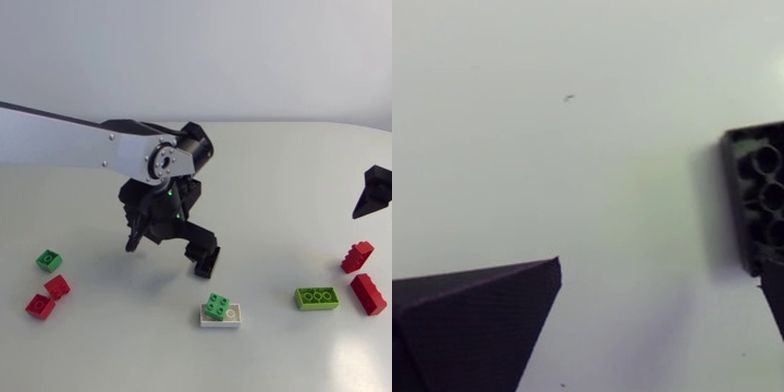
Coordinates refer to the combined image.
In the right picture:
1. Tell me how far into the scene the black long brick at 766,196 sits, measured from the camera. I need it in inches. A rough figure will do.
5
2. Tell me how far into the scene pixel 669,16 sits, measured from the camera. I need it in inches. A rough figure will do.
6
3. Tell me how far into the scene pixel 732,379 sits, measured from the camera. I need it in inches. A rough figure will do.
5
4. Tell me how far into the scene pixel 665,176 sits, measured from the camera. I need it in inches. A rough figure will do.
6
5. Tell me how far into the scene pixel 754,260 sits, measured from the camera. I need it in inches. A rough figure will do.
5
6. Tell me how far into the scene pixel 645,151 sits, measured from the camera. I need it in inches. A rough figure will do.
6
